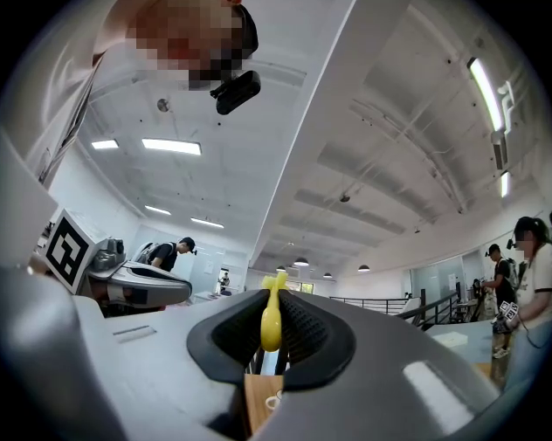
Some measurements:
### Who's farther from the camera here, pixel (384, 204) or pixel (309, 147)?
pixel (384, 204)

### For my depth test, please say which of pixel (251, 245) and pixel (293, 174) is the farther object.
pixel (251, 245)

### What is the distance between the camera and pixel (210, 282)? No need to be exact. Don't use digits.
four hundred thirty-one centimetres

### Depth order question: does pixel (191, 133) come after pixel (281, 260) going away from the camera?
no

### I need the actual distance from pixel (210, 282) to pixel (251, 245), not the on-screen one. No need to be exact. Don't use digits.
two hundred twenty-one centimetres

